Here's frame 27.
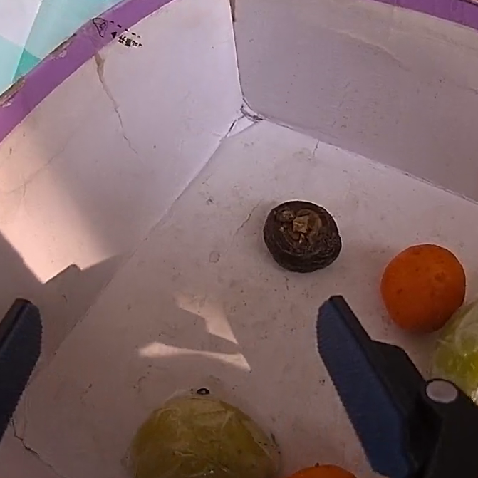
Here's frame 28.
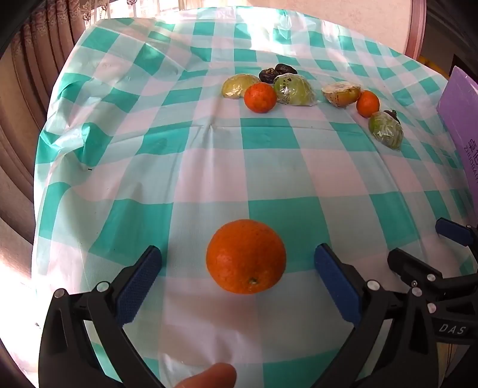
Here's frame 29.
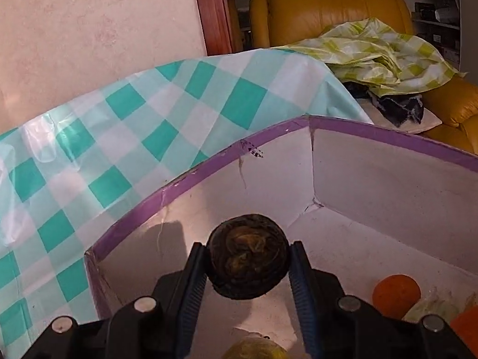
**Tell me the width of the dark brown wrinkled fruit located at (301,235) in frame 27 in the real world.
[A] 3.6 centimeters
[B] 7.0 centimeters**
[A] 3.6 centimeters

